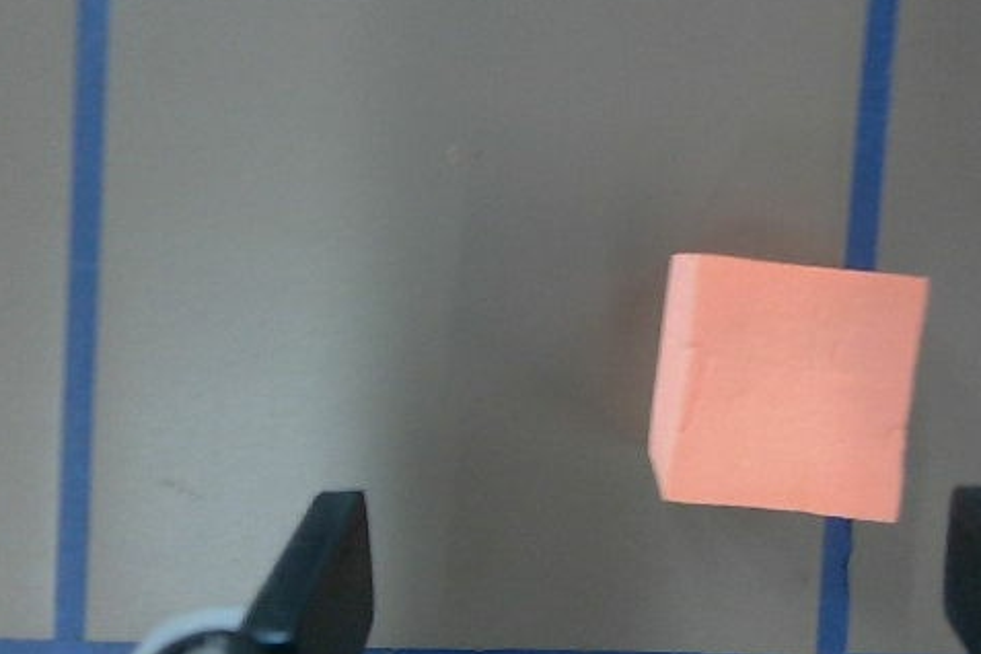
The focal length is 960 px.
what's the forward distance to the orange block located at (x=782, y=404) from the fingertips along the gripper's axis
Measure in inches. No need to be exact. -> Still 3 inches.
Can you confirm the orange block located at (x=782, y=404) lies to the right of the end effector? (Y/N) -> Y
